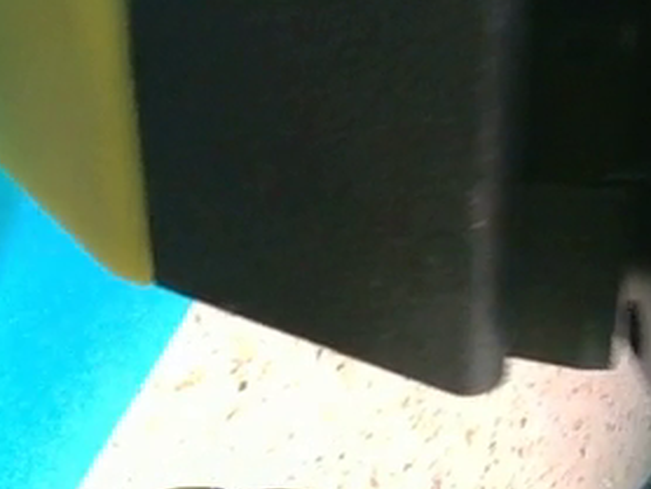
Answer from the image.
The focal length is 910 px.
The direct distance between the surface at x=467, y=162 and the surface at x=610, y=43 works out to 0.7 inches.
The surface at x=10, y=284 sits 4.7 inches from the camera.
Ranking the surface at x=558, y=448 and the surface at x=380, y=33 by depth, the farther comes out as the surface at x=558, y=448.
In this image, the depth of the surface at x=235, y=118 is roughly 3.0 inches.
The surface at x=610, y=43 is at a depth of 3.2 inches.
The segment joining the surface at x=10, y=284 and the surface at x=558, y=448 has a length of 9.0 inches.
